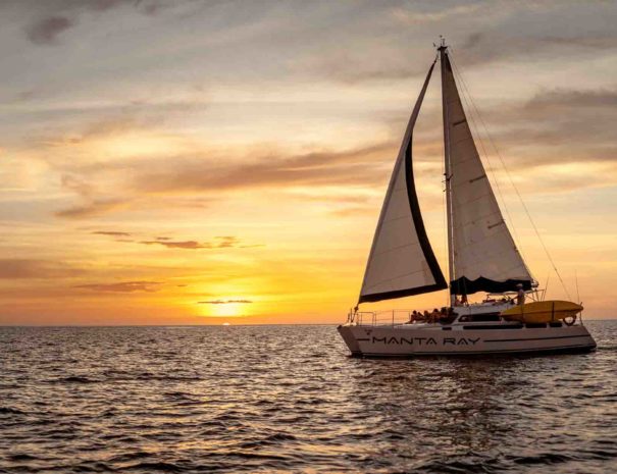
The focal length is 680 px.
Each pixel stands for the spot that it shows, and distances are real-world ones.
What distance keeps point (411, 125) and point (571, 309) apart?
14971mm

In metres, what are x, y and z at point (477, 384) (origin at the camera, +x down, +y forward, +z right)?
(6.39, 29.33, 7.32)

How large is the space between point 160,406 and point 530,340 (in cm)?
2405

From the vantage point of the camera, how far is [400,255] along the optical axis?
130 ft

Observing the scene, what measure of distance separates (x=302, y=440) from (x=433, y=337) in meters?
21.9

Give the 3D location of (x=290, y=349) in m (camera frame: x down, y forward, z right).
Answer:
(12.51, 75.69, -2.05)

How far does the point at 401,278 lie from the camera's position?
3978 centimetres

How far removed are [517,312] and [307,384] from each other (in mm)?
14585

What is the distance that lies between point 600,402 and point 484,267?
17549 millimetres

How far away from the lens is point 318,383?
3312 cm

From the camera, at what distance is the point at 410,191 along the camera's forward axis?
40.5 metres

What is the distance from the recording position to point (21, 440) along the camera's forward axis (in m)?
19.5

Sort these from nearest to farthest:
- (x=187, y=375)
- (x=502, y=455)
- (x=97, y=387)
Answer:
(x=502, y=455)
(x=97, y=387)
(x=187, y=375)

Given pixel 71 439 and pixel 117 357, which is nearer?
pixel 71 439

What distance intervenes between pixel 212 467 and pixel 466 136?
3189 centimetres

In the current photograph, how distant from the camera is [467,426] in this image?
20094 millimetres

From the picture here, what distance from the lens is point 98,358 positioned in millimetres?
57594

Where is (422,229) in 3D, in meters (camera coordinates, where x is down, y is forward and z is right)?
(-0.42, 40.38, 6.80)

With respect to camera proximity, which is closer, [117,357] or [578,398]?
[578,398]

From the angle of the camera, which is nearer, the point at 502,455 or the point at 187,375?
the point at 502,455

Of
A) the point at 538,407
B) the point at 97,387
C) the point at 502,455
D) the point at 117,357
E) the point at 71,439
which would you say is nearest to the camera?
the point at 502,455

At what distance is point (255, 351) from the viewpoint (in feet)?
233

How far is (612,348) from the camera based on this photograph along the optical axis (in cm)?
5956
